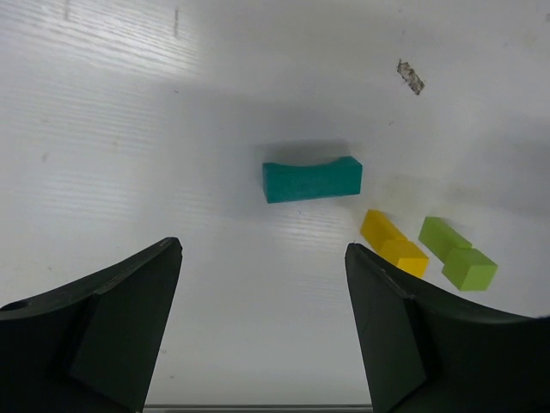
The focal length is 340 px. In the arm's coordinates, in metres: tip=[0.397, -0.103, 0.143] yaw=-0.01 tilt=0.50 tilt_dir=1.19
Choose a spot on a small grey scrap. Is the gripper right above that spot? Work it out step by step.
Small grey scrap: pixel (406, 70)
Where the gripper would land: (237, 164)
Gap right in the picture ≈ 0.131 m
Gap up in the picture ≈ 0.068 m
Picture right, in the arm's axes = (cos(yaw), sin(yaw)) = (cos(-0.01), sin(-0.01)) = (1.000, -0.010)
Picture up, in the arm's axes = (-sin(yaw), cos(yaw)) = (0.010, 1.000)
Move = gap right × picture right + gap up × picture up = 0.131 × (1.000, -0.010) + 0.068 × (0.010, 1.000) = (0.132, 0.067) m
Target = tip + move = (0.397, -0.103) + (0.132, 0.067) = (0.529, -0.036) m
Distance to move = √(0.132² + 0.067²) = 0.148 m
Lined up (within 0.02 m)? 0.148 ≥ 0.02, so no
